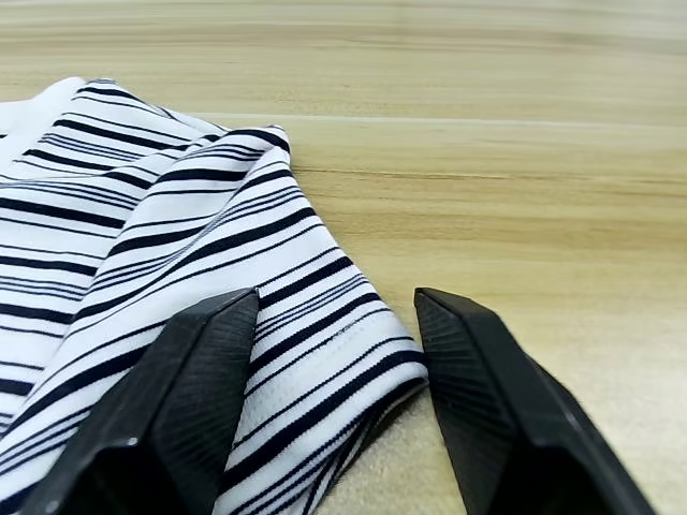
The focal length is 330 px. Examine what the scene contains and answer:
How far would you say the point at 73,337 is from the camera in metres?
0.081

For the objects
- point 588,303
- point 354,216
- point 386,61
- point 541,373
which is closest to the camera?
point 541,373

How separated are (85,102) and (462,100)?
178 mm

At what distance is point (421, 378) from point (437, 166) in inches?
3.73

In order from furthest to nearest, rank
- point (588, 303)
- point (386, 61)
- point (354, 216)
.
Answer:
point (386, 61) > point (354, 216) > point (588, 303)

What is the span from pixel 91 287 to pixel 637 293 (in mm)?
160

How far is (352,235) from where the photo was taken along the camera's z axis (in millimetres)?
116

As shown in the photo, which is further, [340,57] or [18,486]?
[340,57]

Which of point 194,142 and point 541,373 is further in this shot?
point 194,142

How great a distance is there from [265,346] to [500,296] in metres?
0.071

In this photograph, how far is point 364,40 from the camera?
0.746 ft

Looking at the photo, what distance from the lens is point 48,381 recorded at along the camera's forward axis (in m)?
0.075

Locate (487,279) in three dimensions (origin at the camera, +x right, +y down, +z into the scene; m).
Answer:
(0.046, 0.001, 0.103)

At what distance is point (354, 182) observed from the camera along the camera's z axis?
5.21 inches

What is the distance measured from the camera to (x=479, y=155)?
5.64 inches

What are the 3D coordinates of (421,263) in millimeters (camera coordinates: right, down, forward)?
(26, -5, 108)

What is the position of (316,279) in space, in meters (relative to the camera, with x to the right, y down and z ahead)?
(-0.008, 0.001, 0.098)

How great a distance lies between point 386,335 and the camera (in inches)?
3.35

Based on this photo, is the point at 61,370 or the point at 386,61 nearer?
the point at 61,370

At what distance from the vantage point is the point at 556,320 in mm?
94

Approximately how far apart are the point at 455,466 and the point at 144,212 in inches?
4.27

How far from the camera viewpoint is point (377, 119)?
162 mm

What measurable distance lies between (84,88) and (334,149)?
0.370ft
